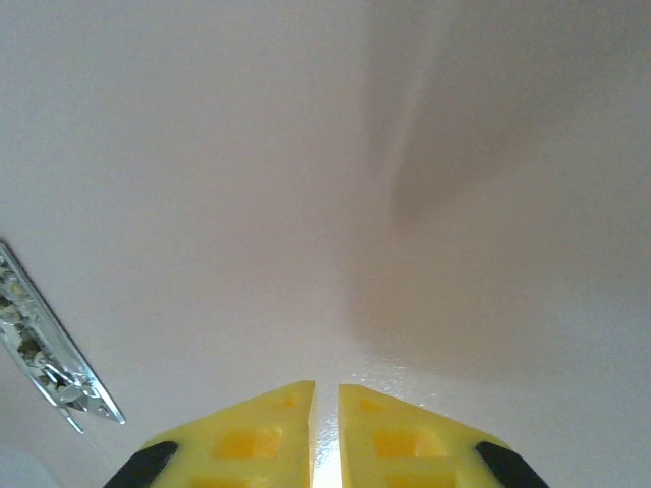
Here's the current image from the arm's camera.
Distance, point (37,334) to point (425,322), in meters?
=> About 0.179 meters
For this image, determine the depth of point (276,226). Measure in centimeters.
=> About 9.2 centimeters
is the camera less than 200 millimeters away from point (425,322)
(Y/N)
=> Y
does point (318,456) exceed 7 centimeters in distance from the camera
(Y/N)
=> Y
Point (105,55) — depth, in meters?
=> About 0.087 meters
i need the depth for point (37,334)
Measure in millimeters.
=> About 179 millimeters
